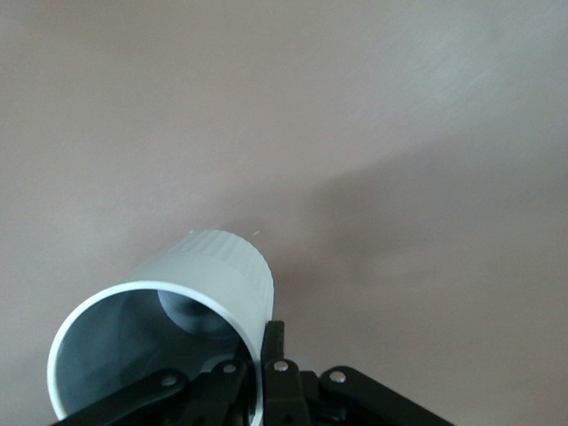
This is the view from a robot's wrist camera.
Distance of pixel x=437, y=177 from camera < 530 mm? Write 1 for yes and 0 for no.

1

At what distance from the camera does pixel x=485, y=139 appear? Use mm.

284 mm

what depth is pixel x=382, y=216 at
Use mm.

314 mm

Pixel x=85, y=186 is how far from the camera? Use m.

0.362 m

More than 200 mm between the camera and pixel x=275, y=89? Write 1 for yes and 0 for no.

1

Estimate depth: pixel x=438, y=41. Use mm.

274 mm

